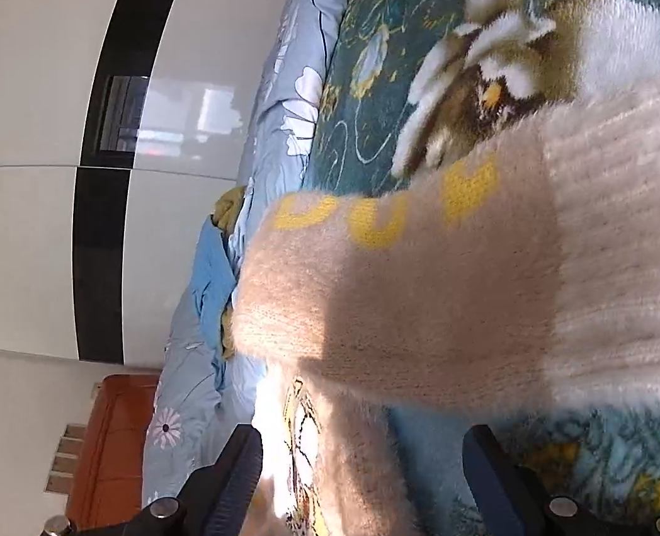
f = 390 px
Of the point at 120,155 and the point at 300,182, the one nearer the lens is the point at 300,182.
The camera sees the point at 615,532 at a depth of 5.3 centimetres.
Looking through the camera, the point at 637,144 is about 7.3 centimetres away.
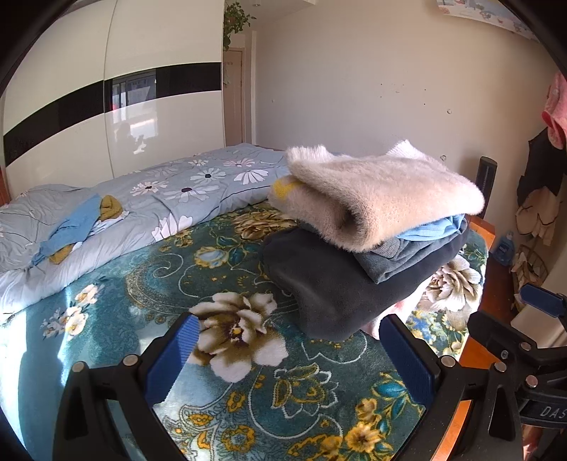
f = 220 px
Of the point at 191,92 and the point at 280,206, the one nearer the lens is the point at 280,206.
The camera sees the point at 341,327 at a depth of 22.6 centimetres.
Looking through the camera, the point at 332,363 is about 25.3 centimetres away.
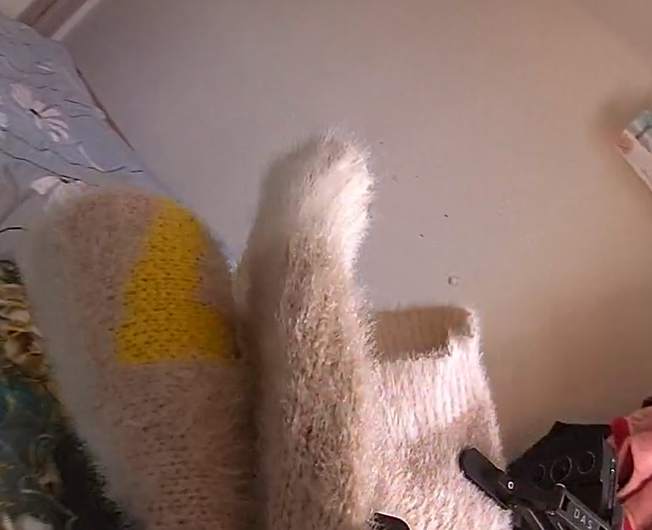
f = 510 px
Of the point at 606,208 and the point at 55,63, the one nearer the lens is the point at 55,63.
The camera sees the point at 255,434 at a depth of 8.9 centimetres.
Looking through the camera, the point at 110,327 is about 9.0 centimetres away.
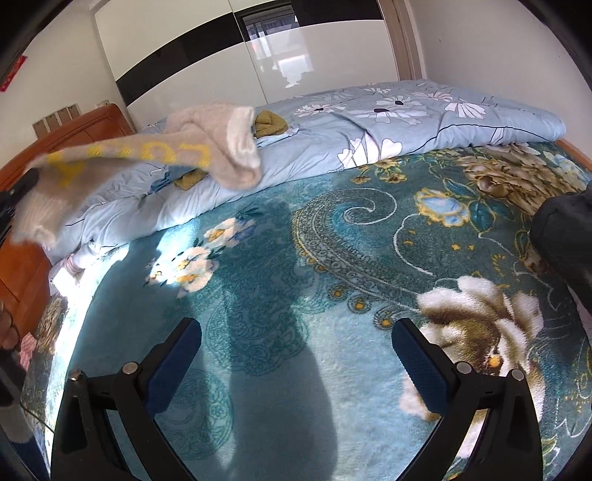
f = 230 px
Of the point at 119,313 and the point at 230,297, the one nearer the lens is the point at 230,297.
The camera sees the point at 379,197 at a depth of 29.9 centimetres.
Looking through the camera, the point at 370,123 is about 38.5 centimetres away.
